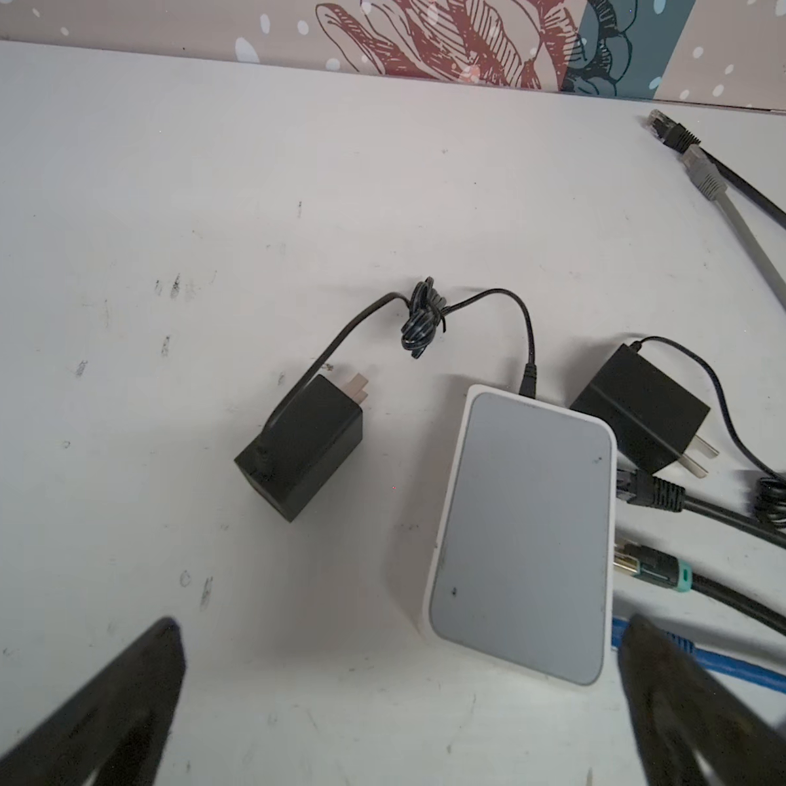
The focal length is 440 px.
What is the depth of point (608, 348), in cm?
25.1
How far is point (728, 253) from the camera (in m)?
0.294
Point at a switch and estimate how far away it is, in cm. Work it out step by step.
Location: (521, 531)
Edges: (508, 661), (561, 407)
Span in the image = sqrt((561 - 508)^2 + (661 - 407)^2) = 259 px
Physical span ≈ 10.3 cm
Depth = focal length * physical span / span in the image = 440 * 10.3 / 259 = 17.5 cm
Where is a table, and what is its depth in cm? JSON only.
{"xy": [44, 272], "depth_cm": 24.7}
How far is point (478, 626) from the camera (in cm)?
16.3
